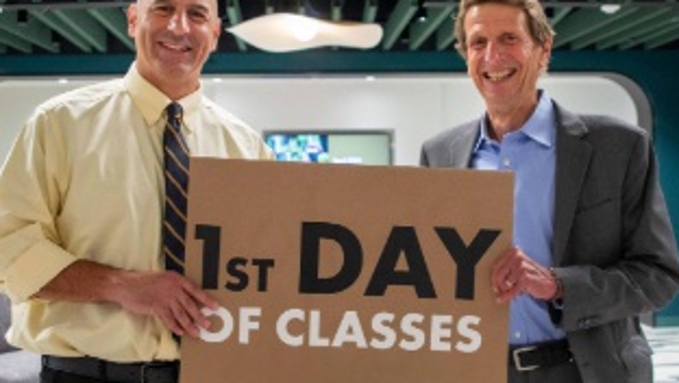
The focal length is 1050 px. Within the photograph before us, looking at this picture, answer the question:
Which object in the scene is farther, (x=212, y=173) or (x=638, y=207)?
(x=638, y=207)

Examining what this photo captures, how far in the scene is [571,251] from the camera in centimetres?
205

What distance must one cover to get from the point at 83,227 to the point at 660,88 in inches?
430

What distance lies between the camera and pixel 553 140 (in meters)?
2.08

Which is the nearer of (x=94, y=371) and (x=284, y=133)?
(x=94, y=371)

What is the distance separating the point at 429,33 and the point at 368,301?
9355 mm

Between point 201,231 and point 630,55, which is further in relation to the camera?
point 630,55

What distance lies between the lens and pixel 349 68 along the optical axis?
37.7 feet

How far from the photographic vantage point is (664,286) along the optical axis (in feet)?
6.55

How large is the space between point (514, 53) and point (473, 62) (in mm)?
85

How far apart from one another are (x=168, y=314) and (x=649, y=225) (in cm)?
94

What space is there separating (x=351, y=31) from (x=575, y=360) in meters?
5.48

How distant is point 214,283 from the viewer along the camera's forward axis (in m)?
1.78

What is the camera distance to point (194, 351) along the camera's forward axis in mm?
1777

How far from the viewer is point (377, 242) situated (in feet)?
5.96

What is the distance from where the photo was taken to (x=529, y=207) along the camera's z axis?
81.8 inches

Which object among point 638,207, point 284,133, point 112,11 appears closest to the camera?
point 638,207

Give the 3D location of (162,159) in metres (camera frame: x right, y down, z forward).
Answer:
(-0.32, -0.06, 1.91)

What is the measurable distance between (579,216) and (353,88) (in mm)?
12653

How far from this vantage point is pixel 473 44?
2030 mm

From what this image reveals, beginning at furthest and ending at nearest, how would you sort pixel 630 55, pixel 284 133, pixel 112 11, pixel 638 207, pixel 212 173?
pixel 284 133 > pixel 630 55 > pixel 112 11 > pixel 638 207 > pixel 212 173

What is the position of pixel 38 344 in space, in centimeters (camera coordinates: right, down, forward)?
(-54, 27, 187)

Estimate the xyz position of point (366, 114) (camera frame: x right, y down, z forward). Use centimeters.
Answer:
(38, -108, 1465)
